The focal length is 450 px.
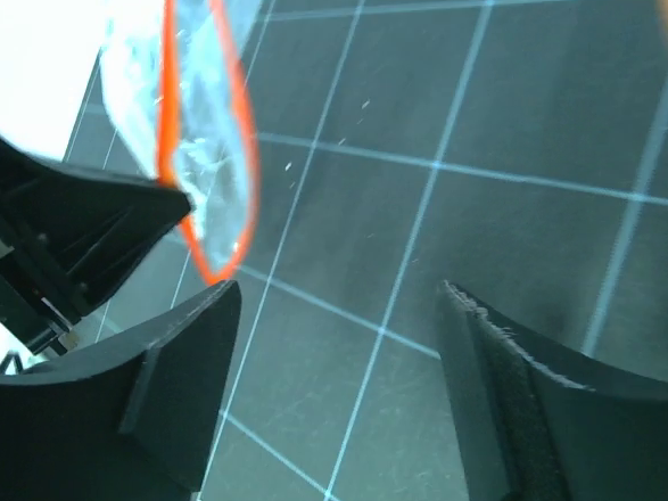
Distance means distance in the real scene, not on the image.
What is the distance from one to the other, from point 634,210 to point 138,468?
0.229 m

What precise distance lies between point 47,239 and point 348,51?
0.248 meters

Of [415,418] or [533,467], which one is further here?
[415,418]

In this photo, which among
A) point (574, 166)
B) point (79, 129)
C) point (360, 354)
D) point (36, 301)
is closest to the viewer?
point (36, 301)

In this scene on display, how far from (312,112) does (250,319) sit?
6.59 inches

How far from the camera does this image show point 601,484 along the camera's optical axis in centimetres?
6.1

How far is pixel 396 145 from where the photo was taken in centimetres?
29.5

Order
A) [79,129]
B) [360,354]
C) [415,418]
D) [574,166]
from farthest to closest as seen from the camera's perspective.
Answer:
[79,129]
[360,354]
[415,418]
[574,166]

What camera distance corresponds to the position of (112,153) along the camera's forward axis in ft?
1.715

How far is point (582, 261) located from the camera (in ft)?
0.720

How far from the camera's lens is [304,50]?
1.191 ft

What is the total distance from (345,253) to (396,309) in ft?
0.180

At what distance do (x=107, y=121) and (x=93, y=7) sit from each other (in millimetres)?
195

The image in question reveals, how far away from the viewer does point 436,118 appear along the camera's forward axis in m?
0.281

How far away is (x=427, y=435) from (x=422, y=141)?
0.177m

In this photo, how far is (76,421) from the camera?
64 mm

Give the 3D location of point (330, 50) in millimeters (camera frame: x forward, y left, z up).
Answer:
(346, 3, 157)

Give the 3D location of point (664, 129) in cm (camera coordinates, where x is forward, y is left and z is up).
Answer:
(20.8, -15.9, 5.8)

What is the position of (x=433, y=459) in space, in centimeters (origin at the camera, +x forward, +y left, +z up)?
(24.6, -5.5, -11.6)

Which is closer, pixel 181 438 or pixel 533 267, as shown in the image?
pixel 181 438

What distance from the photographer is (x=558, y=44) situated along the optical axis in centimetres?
24.4

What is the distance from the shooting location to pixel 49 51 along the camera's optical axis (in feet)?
1.933

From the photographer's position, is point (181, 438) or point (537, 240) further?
point (537, 240)
